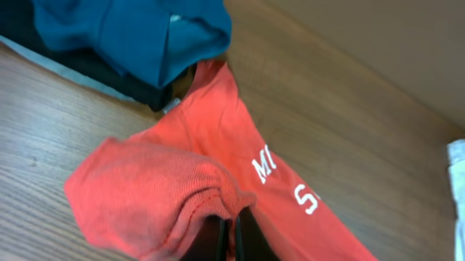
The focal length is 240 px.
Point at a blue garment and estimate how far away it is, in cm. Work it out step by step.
Position in the image: (152, 36)
Edge pixels: (46, 44), (229, 44)
Span in the image = 229 − 46 = 183 px
Real span ≈ 21.7 cm
Distance from the camera = focal length × real span / span in the image = 240 × 21.7 / 183 = 28.5 cm
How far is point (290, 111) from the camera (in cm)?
46.1
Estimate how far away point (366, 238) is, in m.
0.435
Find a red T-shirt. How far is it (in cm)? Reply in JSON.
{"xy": [207, 127], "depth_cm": 37.7}
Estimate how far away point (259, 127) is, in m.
0.422
